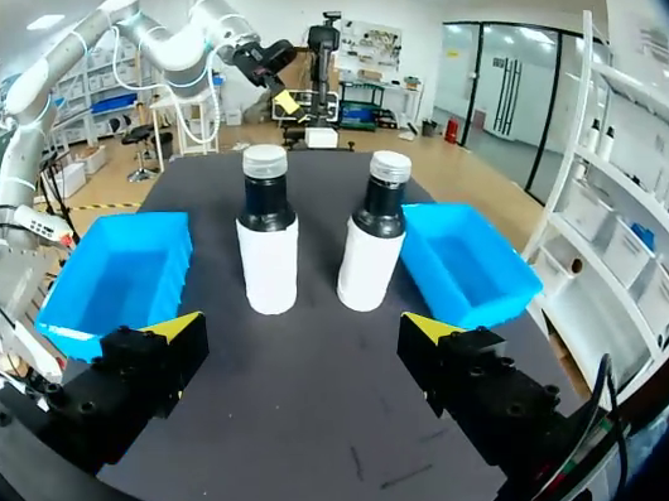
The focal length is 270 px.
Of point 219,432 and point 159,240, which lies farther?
point 159,240

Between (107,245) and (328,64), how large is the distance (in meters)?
2.50

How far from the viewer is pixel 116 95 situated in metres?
2.47

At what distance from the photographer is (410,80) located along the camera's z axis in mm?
3920

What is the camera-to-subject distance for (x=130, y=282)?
30.2 centimetres

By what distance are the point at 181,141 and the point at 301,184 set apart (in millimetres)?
2608

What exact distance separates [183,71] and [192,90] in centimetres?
8.1

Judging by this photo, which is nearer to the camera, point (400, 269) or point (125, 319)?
point (125, 319)

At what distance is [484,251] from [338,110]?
3.83 meters

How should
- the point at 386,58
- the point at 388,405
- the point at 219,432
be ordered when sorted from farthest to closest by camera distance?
the point at 386,58
the point at 388,405
the point at 219,432

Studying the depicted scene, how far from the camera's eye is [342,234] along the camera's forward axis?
47.2 cm

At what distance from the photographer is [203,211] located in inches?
18.42

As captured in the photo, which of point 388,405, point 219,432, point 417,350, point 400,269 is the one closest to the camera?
point 417,350

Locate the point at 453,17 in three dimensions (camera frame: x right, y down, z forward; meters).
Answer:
(2.265, -4.040, 3.005)

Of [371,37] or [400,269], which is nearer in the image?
[400,269]

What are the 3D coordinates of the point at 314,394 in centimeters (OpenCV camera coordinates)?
(-1.8, 15.1, 25.0)

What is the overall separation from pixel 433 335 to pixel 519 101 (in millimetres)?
4177

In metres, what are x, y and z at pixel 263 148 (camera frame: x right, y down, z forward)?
(-0.064, -0.092, 0.222)

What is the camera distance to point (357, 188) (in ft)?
2.02

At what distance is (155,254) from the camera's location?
1.153 feet

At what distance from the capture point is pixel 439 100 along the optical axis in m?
4.18

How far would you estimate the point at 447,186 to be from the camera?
257.0 cm

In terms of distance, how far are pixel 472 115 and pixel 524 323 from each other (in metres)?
4.47
